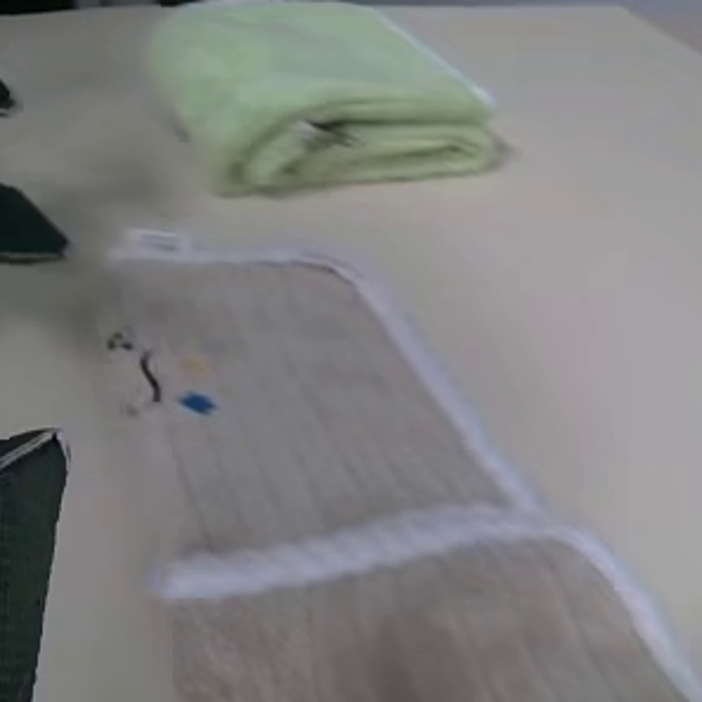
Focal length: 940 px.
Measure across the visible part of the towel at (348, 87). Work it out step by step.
True span ≈ 14.4 cm
Opposite edges: (169, 102), (461, 78)
Span in pixels = √((461 − 169)² + (102 − 78)²) = 293 px
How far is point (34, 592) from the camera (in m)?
0.09
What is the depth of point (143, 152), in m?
0.47
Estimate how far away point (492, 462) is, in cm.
29.5
